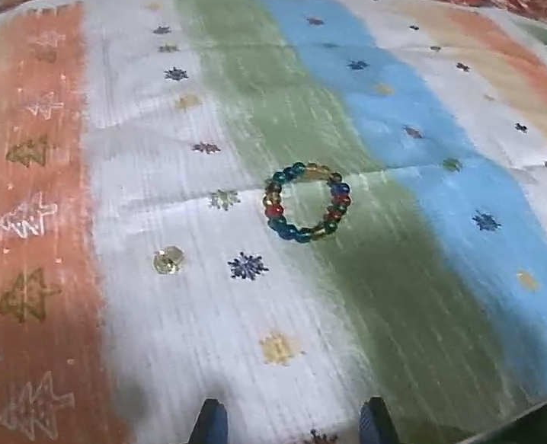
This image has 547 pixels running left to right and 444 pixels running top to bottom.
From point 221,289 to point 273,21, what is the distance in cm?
39.0

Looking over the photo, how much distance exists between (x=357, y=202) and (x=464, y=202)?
0.304 feet

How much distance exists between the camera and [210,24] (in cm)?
50.7

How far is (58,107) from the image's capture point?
368 mm

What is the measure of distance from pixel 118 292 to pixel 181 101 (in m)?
0.20

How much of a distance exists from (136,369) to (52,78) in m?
0.31

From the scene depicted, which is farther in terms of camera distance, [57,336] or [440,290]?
[440,290]

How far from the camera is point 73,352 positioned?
0.22 meters

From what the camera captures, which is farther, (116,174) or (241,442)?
(116,174)

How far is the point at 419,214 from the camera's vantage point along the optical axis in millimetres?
333

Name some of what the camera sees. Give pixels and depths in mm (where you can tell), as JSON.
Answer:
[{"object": "striped cloth", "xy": [55, 222], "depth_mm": 281}, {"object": "multicoloured bead bracelet", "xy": [307, 202]}]

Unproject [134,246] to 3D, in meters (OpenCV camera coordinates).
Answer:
(-0.085, 0.013, 0.277)

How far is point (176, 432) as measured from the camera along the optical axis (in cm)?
20.0

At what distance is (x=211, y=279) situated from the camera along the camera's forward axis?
0.27 m

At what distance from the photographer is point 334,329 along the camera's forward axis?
25.6 cm

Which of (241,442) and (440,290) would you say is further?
(440,290)

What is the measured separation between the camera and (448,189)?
356 millimetres

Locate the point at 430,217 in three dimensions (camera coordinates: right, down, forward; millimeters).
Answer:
(114, -6, 331)
